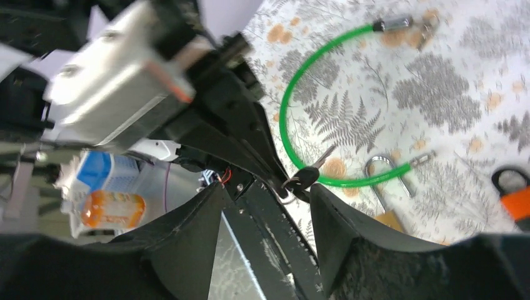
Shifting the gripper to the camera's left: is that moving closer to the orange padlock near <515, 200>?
no
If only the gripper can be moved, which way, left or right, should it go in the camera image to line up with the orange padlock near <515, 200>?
right
